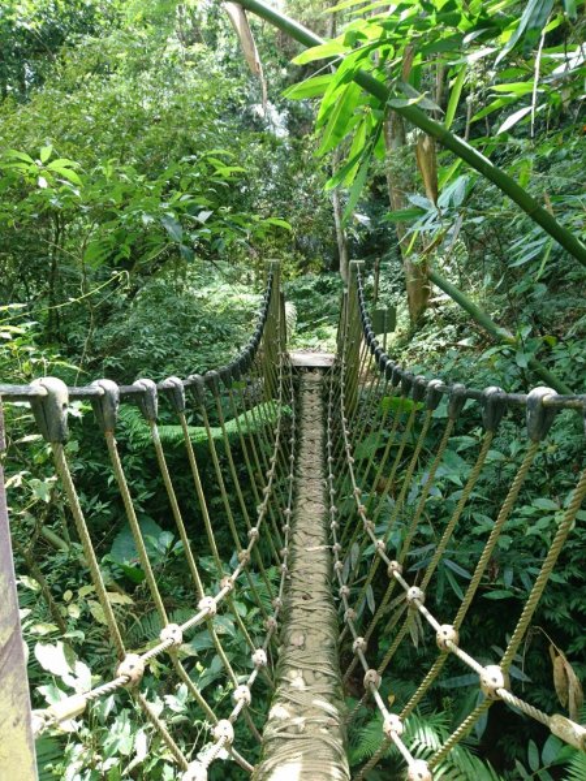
[request] How far is the green leaf at (340, 119) from where the picture was taken?
A. 15.8 feet
B. 25.3 feet
C. 9.9 feet
D. 6.2 feet
[reply] D
[request] Depth to the bamboo leaf at (455, 96), please.
A. 47.4 feet
B. 24.5 feet
C. 6.5 feet
D. 12.7 feet
[reply] C
[request] Tell me the distance from the camera to the hanging rope loop at (106, 405).
A. 10.5 feet
B. 3.6 feet
C. 7.4 feet
D. 5.2 feet
[reply] D
